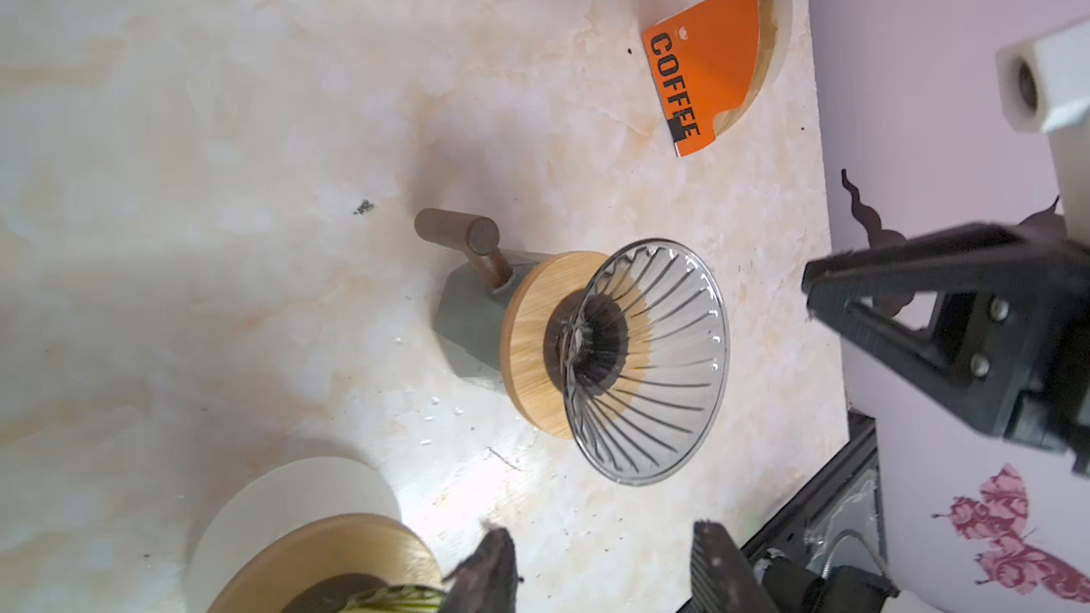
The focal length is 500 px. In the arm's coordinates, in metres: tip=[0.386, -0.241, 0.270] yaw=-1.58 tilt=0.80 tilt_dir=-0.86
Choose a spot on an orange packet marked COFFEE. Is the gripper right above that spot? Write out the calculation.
Orange packet marked COFFEE: pixel (714, 48)
Going straight down, the gripper lands at: (328, 377)
Error right in the image ≈ 0.267 m
Error up in the image ≈ 0.232 m
Image right, in the arm's axes = (cos(yaw), sin(yaw)) = (cos(-1.58), sin(-1.58)) = (-0.009, -1.000)
Image up, in the arm's axes = (-sin(yaw), cos(yaw)) = (1.000, -0.009)
Move = error right · image right + error up · image up = 0.267 · (-0.009, -1.000) + 0.232 · (1.000, -0.009) = (0.230, -0.269) m
Target = tip + move = (0.386, -0.241) + (0.230, -0.269) = (0.616, -0.510) m
Length of the move = √(0.230² + (-0.269)²) = 0.354 m
Lined up (within 0.02 m)? 0.354 ≥ 0.02, so no
